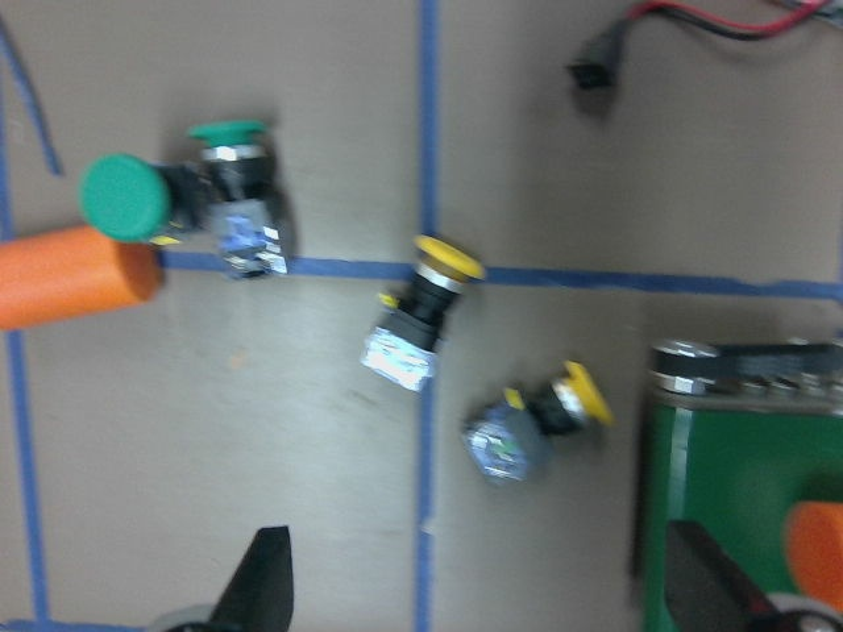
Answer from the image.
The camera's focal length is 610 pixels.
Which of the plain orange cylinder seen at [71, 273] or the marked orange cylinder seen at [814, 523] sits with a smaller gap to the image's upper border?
the plain orange cylinder

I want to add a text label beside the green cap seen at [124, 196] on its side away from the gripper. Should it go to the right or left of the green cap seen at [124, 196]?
left

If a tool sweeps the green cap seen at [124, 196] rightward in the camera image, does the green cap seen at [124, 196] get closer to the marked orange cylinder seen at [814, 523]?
yes

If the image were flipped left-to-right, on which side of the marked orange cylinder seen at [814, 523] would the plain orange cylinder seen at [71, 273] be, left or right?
right

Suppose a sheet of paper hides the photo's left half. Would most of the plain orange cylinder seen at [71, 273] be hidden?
yes

